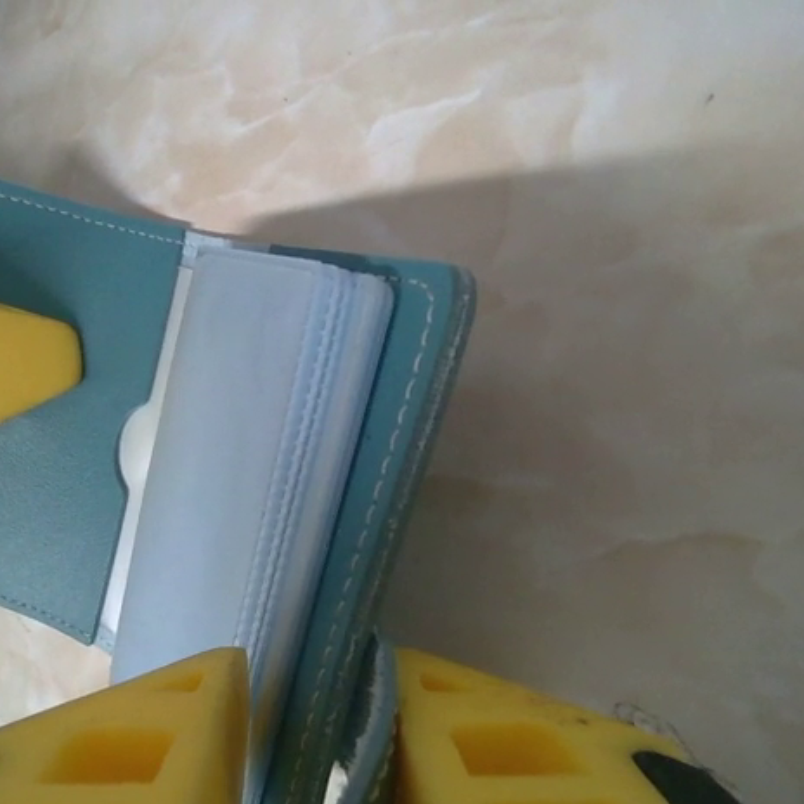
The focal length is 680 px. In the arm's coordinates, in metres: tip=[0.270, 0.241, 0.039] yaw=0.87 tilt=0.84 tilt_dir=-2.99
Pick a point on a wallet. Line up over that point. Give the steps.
Wallet: at (210, 494)
Going straight down, the gripper lands at: (342, 669)
Offset right in the image ≈ -0.025 m
Offset up in the image ≈ 0.025 m
Image right, in the arm's axes = (cos(yaw), sin(yaw)) = (cos(0.87), sin(0.87)) = (0.645, 0.764)
Image up, in the arm's axes = (-sin(yaw), cos(yaw)) = (-0.764, 0.645)
Move = offset right × image right + offset up × image up = -0.025 × (0.645, 0.764) + 0.025 × (-0.764, 0.645) = (-0.035, -0.003) m
New position = tip + move = (0.270, 0.241) + (-0.035, -0.003) = (0.235, 0.238) m
Length of the move = √((-0.035)² + (-0.003)²) = 0.035 m
Lined up already (within 0.02 m)? 0.035 ≥ 0.02, so no
